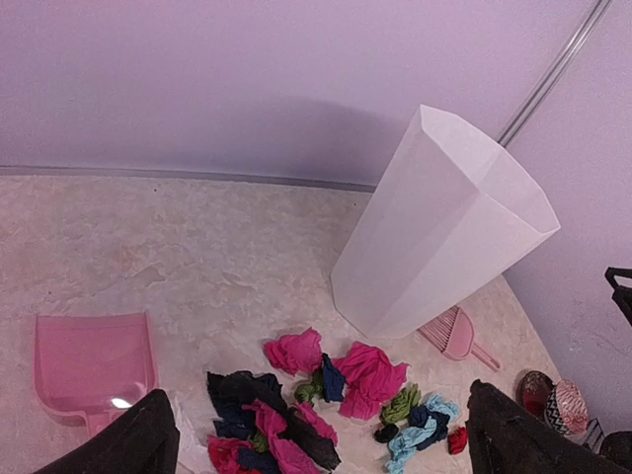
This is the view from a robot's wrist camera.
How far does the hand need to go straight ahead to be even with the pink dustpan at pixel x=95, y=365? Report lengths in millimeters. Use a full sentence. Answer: The pink dustpan at pixel x=95, y=365 lies ahead of the gripper tips, along the gripper axis, by 157 mm.
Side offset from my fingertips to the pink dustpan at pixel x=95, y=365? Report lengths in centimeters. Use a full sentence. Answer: Measured left/right from the fingertips, the pink dustpan at pixel x=95, y=365 sits 24.4 cm left.
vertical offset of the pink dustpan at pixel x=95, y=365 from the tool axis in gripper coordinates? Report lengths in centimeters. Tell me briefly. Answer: Go 17.6 cm down.
